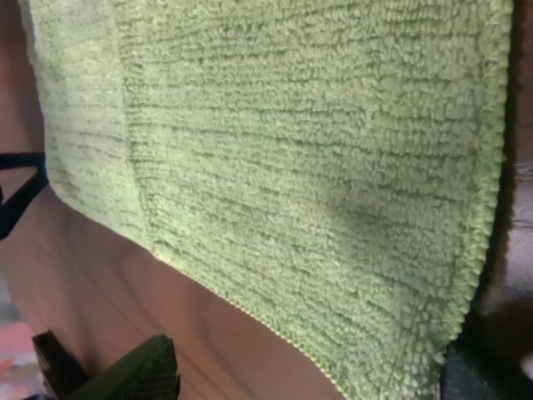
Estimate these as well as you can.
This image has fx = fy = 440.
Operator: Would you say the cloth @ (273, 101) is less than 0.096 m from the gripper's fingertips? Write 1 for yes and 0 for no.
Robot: 1
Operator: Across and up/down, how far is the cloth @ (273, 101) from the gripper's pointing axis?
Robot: 0.009 m to the left, 0.049 m up
